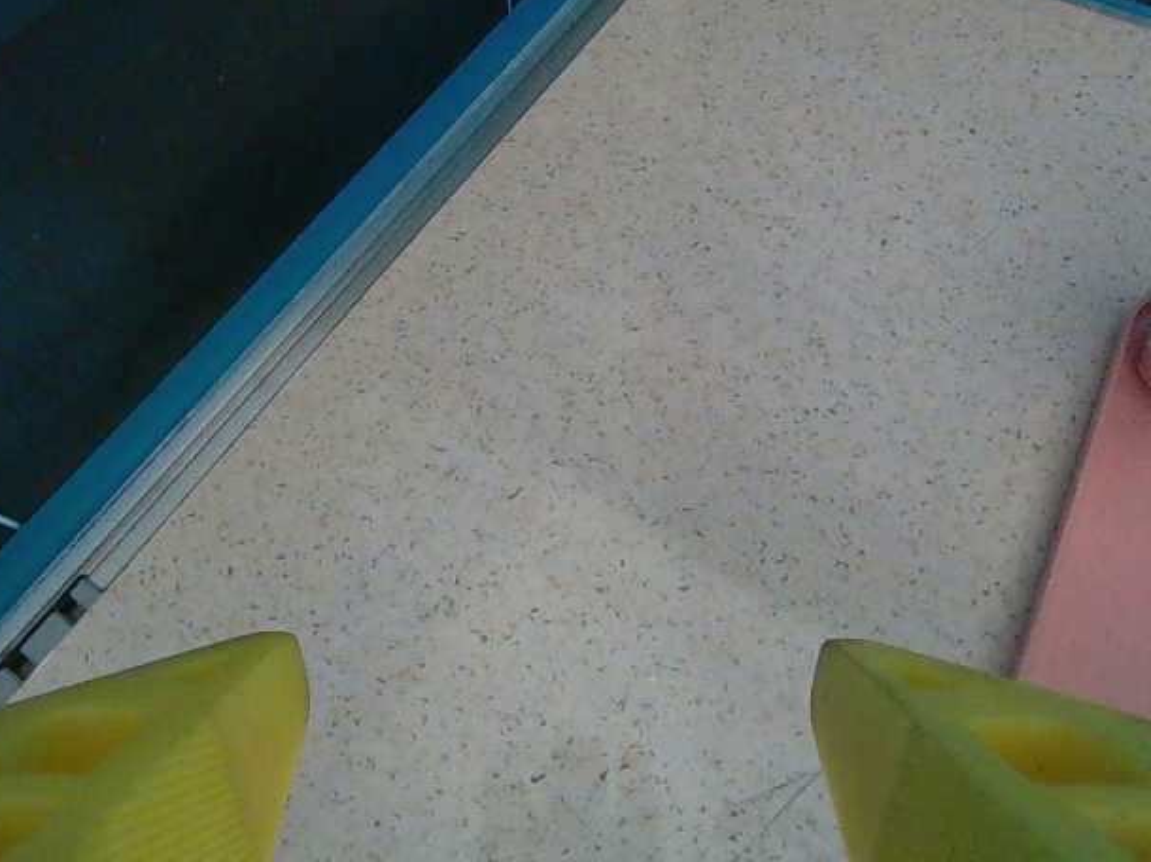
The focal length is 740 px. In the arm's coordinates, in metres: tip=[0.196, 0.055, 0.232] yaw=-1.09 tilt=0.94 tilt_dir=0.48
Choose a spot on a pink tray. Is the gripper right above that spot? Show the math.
Pink tray: pixel (1085, 649)
Where the gripper would land: (557, 743)
Offset right in the image ≈ 0.218 m
Offset up in the image ≈ 0.037 m
Image right, in the arm's axes = (cos(yaw), sin(yaw)) = (cos(-1.09), sin(-1.09)) = (0.462, -0.887)
Image up, in the arm's axes = (-sin(yaw), cos(yaw)) = (0.887, 0.462)
Move = offset right · image right + offset up · image up = 0.218 · (0.462, -0.887) + 0.037 · (0.887, 0.462) = (0.134, -0.176) m
Goal = tip + move = (0.196, 0.055) + (0.134, -0.176) = (0.330, -0.121) m
Length of the move = √(0.134² + (-0.176)²) = 0.221 m
Lined up (within 0.02 m)? 0.221 ≥ 0.02, so no
